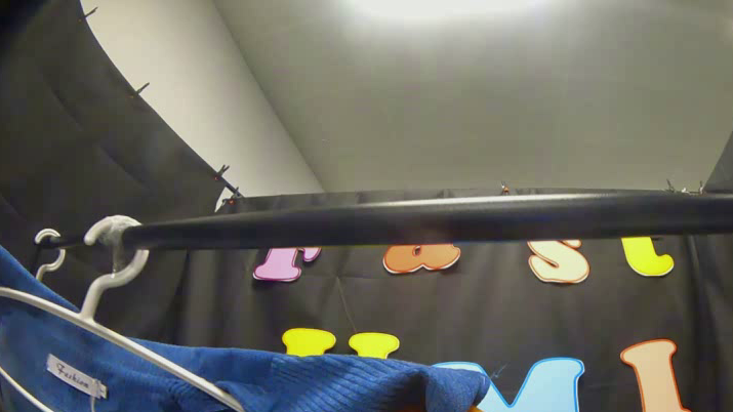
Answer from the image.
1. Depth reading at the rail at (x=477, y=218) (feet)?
0.4 ft
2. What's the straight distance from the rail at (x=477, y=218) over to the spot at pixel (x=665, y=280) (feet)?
3.0 ft
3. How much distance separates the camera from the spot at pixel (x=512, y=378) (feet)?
1.8 ft
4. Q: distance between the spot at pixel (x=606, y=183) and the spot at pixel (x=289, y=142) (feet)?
8.3 ft
